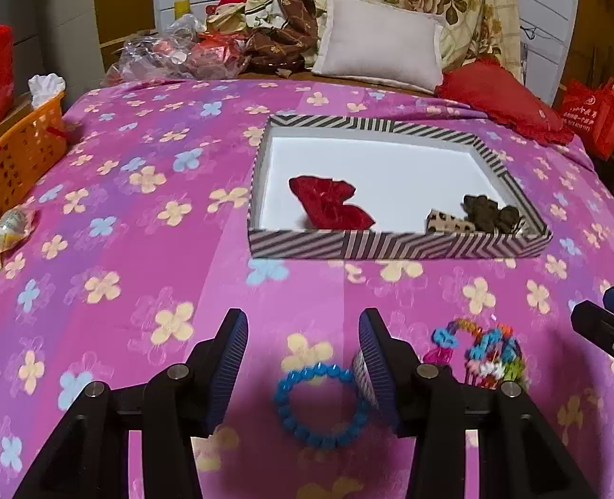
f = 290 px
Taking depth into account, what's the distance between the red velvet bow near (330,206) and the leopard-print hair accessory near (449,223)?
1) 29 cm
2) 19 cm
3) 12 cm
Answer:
3
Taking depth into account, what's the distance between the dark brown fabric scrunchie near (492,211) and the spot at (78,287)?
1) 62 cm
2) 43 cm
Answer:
2
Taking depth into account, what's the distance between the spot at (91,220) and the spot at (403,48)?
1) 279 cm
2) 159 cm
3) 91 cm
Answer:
3
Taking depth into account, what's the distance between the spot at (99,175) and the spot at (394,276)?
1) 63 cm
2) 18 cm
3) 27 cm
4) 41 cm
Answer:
4
